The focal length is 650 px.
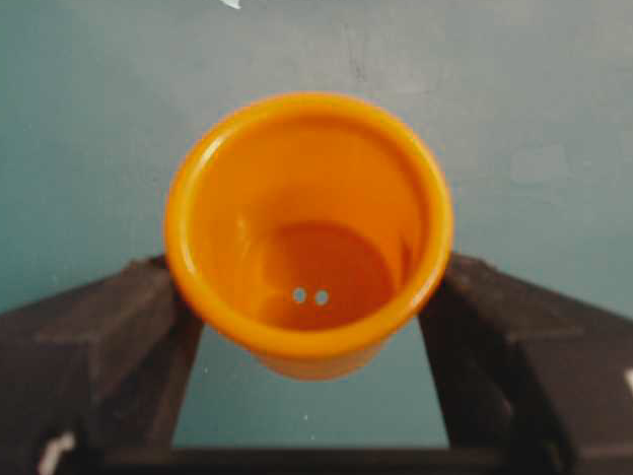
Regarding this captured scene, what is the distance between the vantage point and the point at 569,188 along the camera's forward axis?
0.861ft

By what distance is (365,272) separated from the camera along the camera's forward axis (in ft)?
0.518

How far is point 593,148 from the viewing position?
273 millimetres

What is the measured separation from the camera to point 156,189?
26.6 centimetres

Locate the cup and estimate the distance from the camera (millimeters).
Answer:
(307, 226), 158 millimeters

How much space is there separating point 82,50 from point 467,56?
0.608 feet

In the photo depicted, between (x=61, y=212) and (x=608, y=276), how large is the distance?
215 mm

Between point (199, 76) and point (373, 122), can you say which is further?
point (199, 76)

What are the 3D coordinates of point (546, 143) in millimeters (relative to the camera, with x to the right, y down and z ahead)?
(97, -40, 275)

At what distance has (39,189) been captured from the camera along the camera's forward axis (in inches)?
10.54

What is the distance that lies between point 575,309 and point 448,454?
0.031 meters

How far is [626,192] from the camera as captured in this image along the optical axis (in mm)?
261

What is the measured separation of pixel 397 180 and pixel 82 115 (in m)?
0.203

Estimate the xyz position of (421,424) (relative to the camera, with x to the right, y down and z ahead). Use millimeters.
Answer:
(36, 64, 222)

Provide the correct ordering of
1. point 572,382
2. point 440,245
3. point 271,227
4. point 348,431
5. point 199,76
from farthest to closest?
point 199,76 > point 348,431 > point 271,227 > point 440,245 > point 572,382

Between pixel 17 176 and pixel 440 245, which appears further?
pixel 17 176

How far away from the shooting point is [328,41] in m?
0.310

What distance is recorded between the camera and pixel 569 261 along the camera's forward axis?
0.245 meters
